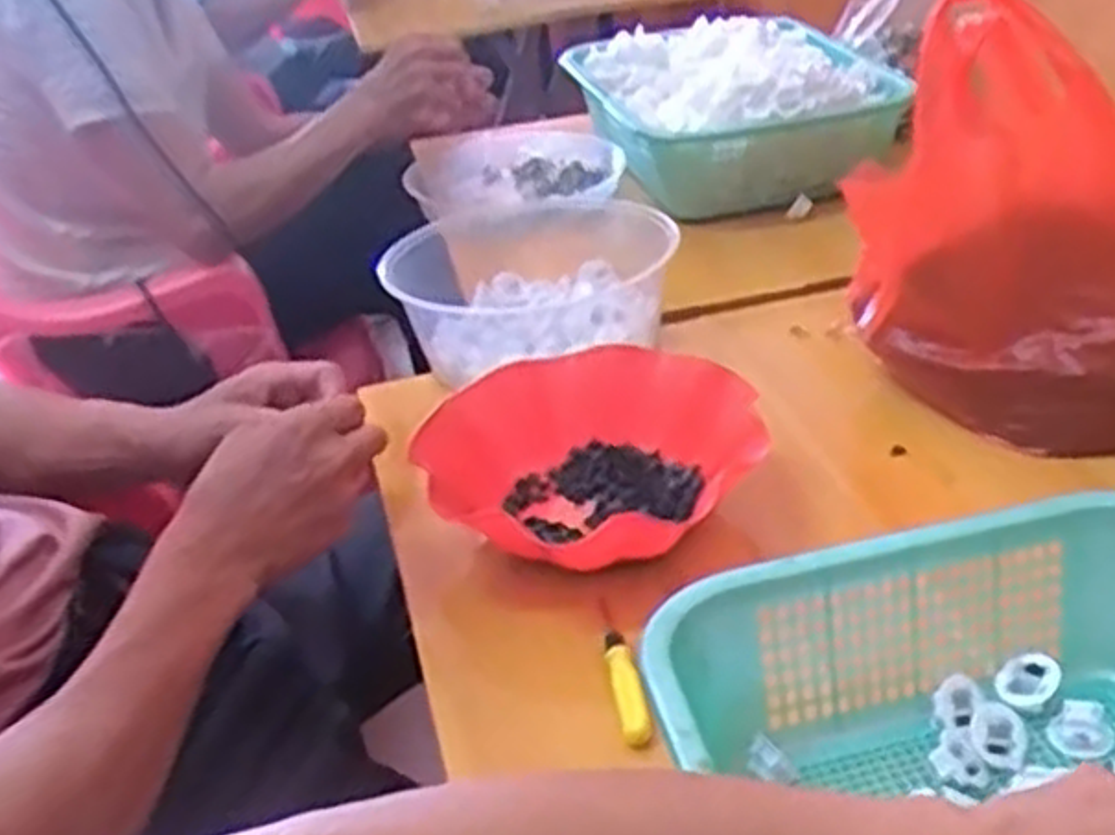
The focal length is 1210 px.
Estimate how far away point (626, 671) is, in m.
0.691
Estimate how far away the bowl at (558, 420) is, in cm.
82.5
